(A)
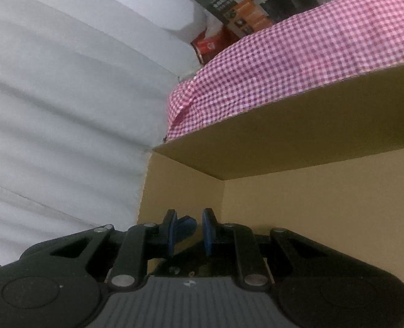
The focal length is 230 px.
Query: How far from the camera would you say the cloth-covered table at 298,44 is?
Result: 23.6 cm.
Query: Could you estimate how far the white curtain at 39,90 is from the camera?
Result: 83.5 cm.
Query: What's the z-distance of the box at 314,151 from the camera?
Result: 17.3 cm.
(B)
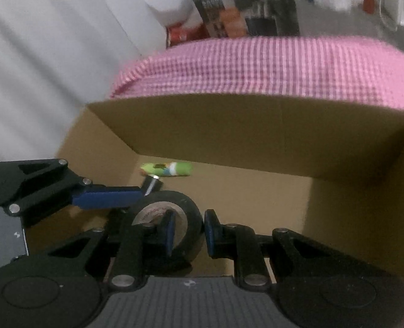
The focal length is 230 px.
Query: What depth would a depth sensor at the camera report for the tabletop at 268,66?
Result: 27.1 cm.
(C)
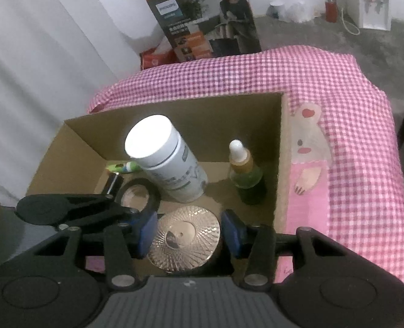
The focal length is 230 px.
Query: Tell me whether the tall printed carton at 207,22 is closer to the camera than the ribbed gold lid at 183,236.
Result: No.
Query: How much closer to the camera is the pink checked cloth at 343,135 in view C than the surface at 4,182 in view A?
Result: 47.5 cm.
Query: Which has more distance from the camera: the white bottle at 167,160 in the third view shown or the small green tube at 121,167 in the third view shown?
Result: The small green tube.
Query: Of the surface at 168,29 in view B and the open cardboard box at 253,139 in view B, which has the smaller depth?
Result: The open cardboard box at 253,139 in view B.
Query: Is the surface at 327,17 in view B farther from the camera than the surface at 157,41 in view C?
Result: No.
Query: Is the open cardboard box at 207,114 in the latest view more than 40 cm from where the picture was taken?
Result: No.
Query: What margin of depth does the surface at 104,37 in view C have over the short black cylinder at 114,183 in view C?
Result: 81.8 cm.
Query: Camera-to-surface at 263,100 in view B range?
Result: 13.2 cm.
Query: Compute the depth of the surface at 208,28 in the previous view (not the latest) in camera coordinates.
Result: 91.0 cm.
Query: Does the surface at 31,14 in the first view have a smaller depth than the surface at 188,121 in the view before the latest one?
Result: No.
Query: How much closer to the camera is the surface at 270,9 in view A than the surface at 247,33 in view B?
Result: 12.3 cm.
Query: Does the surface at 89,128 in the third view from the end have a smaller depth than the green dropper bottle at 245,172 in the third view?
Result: No.
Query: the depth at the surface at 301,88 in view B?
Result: 24.7 cm.
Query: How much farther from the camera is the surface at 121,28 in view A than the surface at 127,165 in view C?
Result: 71.4 cm.
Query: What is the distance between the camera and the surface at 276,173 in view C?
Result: 24.7 cm.
